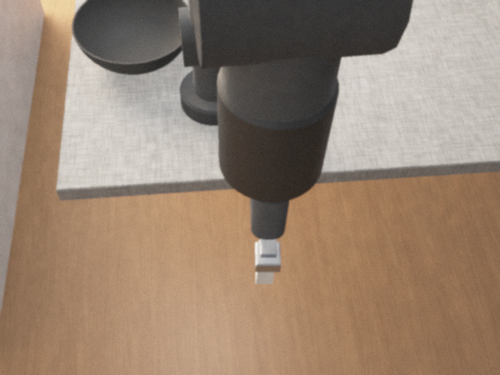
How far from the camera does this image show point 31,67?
1943mm

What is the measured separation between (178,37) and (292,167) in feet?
2.416

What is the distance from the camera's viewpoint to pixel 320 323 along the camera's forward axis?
4.977ft

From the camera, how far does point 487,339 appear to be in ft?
4.938

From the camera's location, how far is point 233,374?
1436 millimetres

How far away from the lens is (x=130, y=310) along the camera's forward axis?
4.990 feet

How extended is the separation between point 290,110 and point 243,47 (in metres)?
0.060

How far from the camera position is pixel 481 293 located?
157.7 cm

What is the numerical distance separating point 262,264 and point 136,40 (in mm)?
736

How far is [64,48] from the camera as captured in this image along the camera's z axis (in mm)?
2059

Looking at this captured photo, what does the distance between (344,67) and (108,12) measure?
1.387ft

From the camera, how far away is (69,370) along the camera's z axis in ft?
4.690

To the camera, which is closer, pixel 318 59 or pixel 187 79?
pixel 318 59

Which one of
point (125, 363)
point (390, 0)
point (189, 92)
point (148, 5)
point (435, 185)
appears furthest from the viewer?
point (435, 185)

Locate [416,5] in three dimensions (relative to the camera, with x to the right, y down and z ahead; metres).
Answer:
(0.316, -0.346, 1.121)

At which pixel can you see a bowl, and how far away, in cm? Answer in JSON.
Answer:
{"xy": [129, 33], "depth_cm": 104.5}

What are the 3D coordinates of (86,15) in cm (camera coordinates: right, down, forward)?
(-27.9, -29.3, 100.2)

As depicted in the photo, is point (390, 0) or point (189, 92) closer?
point (390, 0)
